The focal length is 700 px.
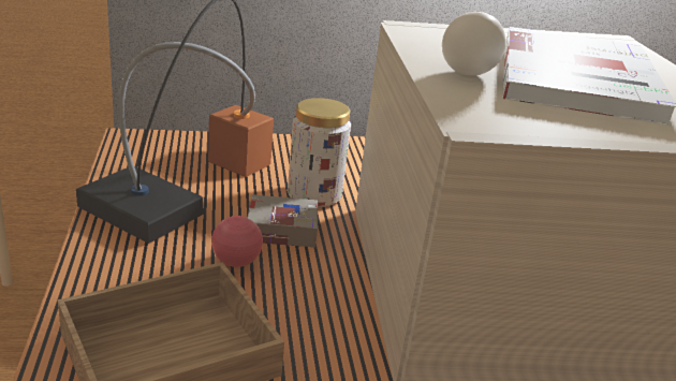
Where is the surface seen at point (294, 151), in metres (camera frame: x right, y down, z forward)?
(-0.056, -0.049, 0.892)

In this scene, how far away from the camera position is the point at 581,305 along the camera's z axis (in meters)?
0.595

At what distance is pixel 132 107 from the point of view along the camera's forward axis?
1218 mm

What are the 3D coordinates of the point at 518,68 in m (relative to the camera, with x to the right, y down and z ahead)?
(0.159, -0.108, 0.636)

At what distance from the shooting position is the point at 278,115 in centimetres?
126.6

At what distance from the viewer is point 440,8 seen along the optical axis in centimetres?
121.8

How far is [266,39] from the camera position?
3.929ft

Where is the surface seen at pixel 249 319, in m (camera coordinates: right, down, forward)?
(-0.085, 0.123, 0.660)

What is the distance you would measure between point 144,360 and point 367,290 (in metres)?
0.256

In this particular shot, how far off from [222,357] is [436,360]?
0.184m

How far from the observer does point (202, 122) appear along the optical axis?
1.251 meters

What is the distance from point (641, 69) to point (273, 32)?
672mm

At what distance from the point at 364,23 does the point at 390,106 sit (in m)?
0.524

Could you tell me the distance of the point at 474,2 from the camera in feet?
4.013

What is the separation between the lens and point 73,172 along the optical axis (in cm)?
238.5

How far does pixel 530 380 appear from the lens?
63.0 centimetres

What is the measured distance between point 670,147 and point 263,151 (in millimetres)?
567
